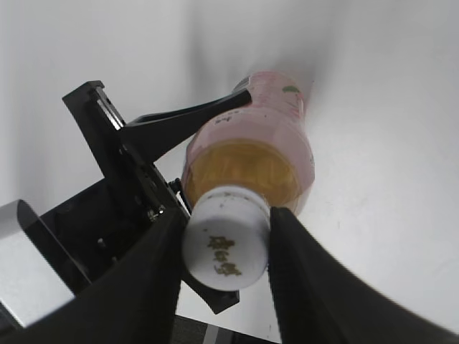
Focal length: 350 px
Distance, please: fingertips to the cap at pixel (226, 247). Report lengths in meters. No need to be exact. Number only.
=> 0.01
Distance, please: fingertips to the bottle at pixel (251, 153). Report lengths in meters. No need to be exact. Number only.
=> 0.04
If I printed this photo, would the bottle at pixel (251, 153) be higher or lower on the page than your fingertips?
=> higher
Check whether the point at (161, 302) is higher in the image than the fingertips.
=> no
